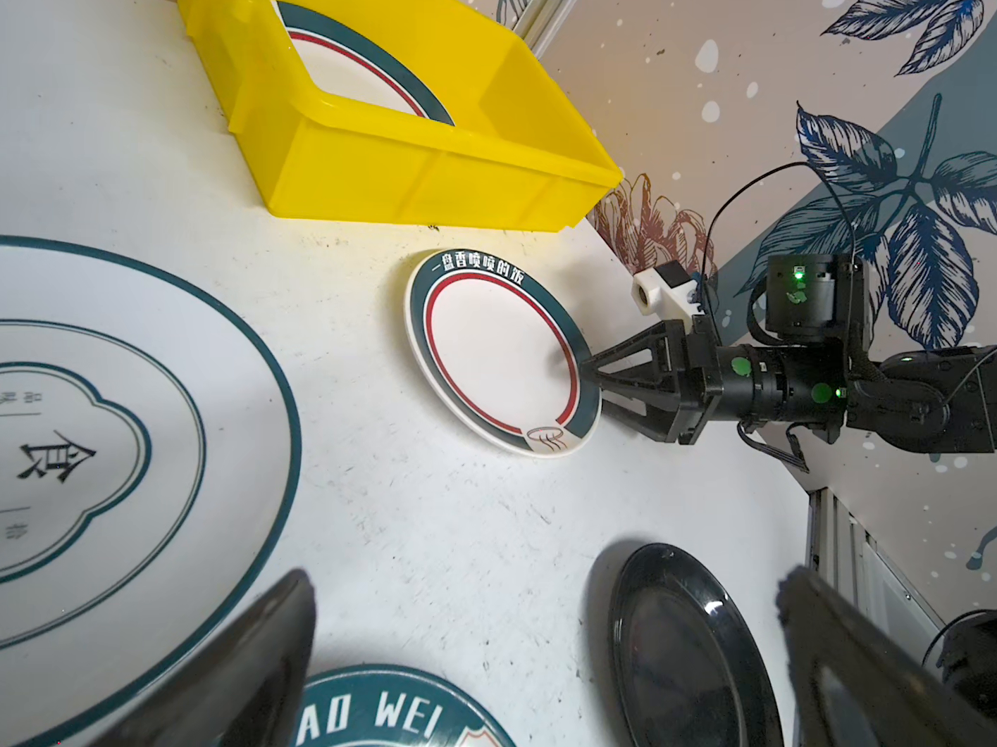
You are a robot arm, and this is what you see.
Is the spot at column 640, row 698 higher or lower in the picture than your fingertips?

lower

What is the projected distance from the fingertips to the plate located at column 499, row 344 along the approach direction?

27.8 centimeters

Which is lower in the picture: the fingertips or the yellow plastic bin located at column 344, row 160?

the fingertips

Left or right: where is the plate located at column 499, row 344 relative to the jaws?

left

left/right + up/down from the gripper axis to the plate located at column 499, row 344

3.3 centimeters left, then 10.4 centimeters down

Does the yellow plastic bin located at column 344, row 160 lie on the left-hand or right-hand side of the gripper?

left

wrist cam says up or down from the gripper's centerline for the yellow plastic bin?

up

